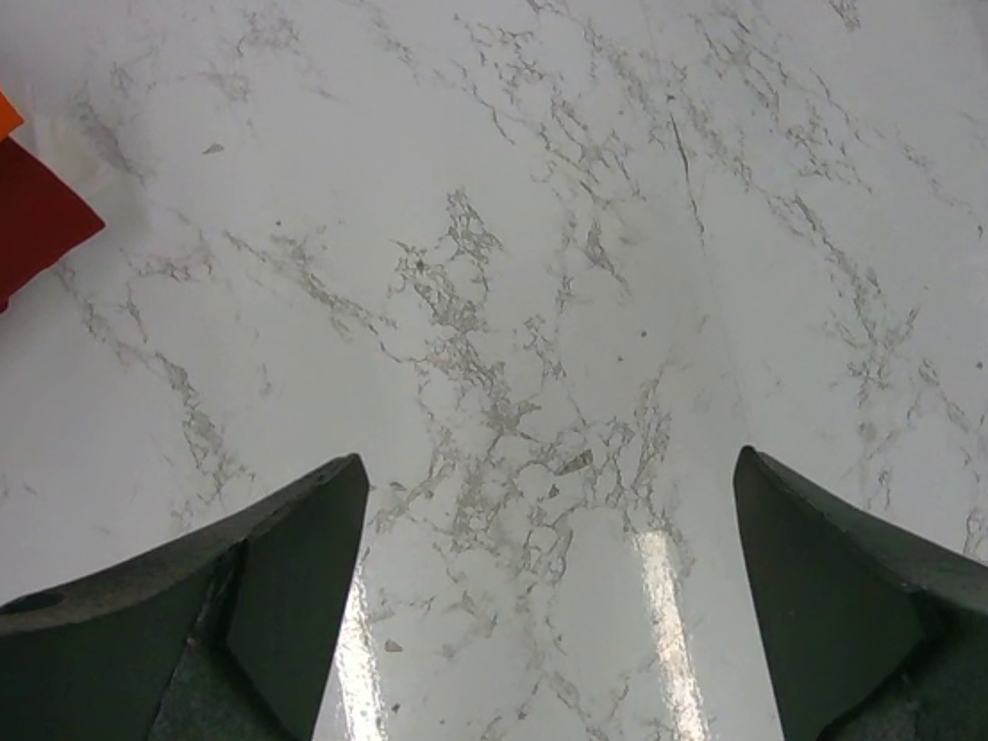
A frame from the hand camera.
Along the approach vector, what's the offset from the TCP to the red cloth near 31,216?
20.4cm.
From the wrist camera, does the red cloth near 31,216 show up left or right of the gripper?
From what I can see, left.
